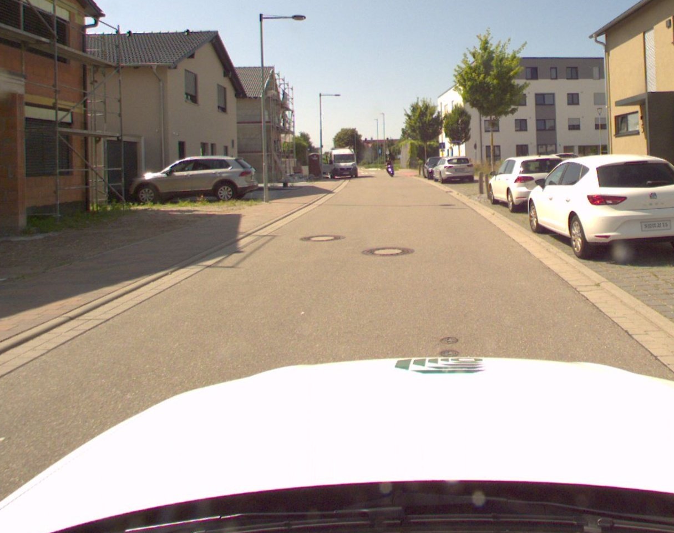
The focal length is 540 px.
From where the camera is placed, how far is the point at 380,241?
9.97 meters

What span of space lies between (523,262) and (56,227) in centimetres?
1079

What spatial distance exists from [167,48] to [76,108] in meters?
10.2

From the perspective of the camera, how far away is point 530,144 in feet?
185

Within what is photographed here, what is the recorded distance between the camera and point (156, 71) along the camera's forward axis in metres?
21.8

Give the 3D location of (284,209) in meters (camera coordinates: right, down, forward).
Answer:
(-1.42, -1.70, 16.38)

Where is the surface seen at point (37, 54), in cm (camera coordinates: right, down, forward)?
(-747, -540, 1444)

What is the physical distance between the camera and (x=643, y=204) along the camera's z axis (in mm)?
6569

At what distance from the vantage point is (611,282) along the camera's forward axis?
235 inches

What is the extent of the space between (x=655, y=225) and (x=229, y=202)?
14.6 metres

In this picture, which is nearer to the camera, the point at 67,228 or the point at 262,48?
the point at 67,228

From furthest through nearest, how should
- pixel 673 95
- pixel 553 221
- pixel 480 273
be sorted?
1. pixel 673 95
2. pixel 553 221
3. pixel 480 273

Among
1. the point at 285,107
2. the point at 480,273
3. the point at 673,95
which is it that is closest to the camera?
the point at 480,273

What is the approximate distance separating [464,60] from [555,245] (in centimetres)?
1209

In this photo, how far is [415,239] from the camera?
9987 millimetres

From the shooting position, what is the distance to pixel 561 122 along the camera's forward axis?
55.8m

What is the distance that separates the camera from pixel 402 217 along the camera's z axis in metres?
13.6

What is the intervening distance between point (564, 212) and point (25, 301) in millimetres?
6891

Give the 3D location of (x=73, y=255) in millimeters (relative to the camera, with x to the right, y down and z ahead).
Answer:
(-4193, -290, 9889)

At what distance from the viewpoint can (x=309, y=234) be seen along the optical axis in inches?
443

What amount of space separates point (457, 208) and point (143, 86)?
14.0 meters

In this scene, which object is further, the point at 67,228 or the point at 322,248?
the point at 67,228

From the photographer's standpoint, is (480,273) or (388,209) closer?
(480,273)
